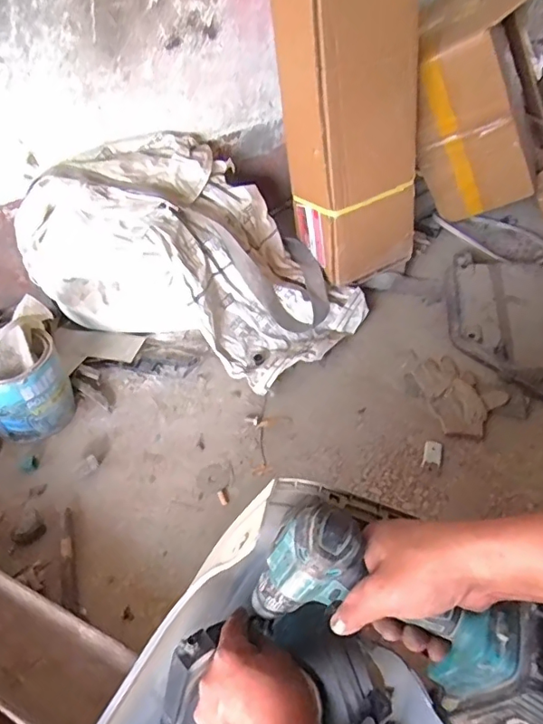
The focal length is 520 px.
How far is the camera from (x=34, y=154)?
1.101m

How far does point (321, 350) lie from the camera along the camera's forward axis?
110.0cm

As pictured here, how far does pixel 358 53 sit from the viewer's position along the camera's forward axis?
1159 mm

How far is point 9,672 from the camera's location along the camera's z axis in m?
0.660

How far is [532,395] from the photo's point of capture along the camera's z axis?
1.014 m

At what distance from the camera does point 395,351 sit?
1.112 metres

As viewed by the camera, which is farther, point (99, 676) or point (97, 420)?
point (97, 420)

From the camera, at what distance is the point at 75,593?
2.496 ft

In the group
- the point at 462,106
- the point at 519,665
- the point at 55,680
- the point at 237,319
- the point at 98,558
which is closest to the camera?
the point at 519,665

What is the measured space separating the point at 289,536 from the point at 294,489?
4.7cm

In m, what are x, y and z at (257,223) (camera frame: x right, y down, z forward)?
(-0.033, -0.325, 1.211)

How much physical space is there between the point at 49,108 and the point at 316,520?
105.8 cm

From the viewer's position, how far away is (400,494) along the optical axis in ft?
2.845

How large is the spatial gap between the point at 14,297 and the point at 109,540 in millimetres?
688

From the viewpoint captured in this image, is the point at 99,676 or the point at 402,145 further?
the point at 402,145

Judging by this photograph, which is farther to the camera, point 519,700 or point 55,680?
point 55,680

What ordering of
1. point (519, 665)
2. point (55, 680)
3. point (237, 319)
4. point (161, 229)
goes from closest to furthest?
point (519, 665), point (55, 680), point (161, 229), point (237, 319)

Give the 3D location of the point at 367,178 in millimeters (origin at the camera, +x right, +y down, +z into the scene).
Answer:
(256, -488, 1375)

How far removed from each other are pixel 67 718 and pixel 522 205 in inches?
58.03

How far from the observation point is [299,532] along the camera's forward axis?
39.8 cm

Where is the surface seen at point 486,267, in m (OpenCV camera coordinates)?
(0.529, -0.233, 1.272)

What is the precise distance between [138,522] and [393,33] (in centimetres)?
110.9

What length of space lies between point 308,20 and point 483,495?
91.2cm
